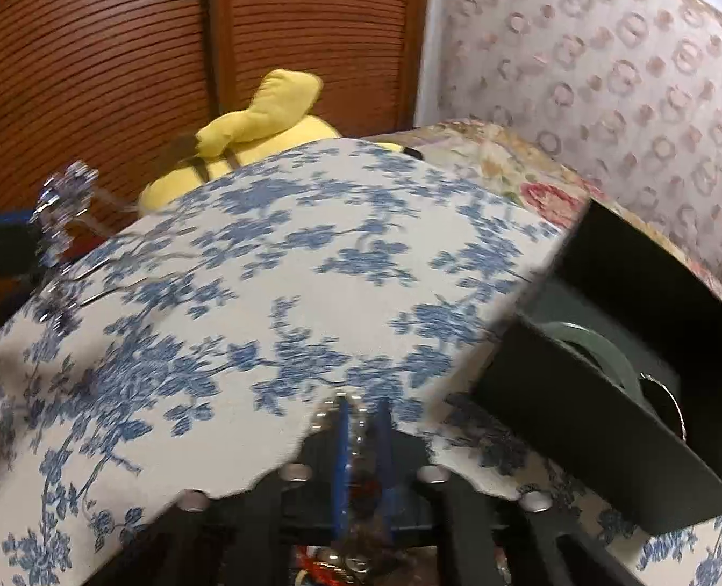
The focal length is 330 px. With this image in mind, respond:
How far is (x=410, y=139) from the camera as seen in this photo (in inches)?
38.88

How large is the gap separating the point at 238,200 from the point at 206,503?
0.228m

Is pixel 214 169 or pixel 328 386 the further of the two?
pixel 214 169

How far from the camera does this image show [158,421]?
11.8 cm

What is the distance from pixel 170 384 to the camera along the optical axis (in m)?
0.132

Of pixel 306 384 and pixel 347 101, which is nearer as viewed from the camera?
pixel 306 384

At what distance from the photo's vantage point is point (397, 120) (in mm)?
1156

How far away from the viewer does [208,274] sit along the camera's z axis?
0.600 feet

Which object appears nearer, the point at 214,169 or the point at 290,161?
the point at 290,161

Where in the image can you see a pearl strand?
(352, 438)

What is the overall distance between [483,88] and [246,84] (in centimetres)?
161.8

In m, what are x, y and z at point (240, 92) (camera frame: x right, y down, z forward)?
(-0.286, -0.492, 0.655)

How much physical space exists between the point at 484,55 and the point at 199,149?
190.1 cm

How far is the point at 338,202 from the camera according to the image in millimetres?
237

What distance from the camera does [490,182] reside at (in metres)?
0.891

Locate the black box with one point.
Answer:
(629, 373)

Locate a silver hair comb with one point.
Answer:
(61, 218)

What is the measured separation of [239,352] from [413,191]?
180mm

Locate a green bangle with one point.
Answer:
(599,355)

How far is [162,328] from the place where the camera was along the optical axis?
154 mm

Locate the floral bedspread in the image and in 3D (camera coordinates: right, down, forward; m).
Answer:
(236, 298), at (-0.067, 0.002, 0.169)

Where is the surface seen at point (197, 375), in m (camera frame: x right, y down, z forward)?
(-0.076, 0.037, 0.136)
